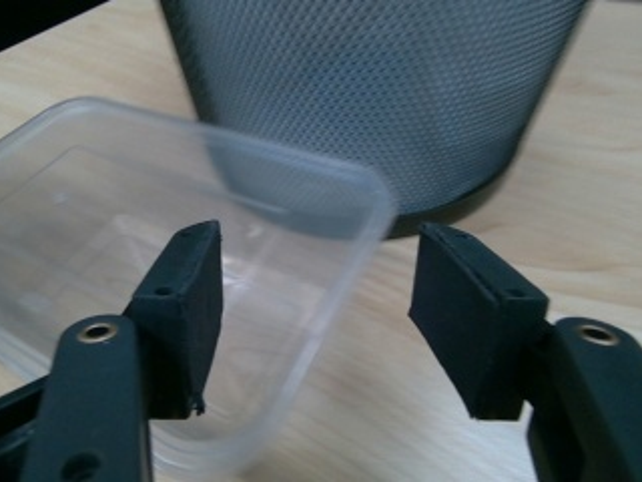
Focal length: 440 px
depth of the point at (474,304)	2.9 inches
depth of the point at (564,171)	10.1 inches
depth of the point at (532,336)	2.7 inches
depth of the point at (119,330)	2.7 inches
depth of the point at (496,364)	2.7 inches
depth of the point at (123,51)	15.2 inches
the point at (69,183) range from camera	10.2 inches
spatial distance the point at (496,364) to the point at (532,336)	0.3 inches
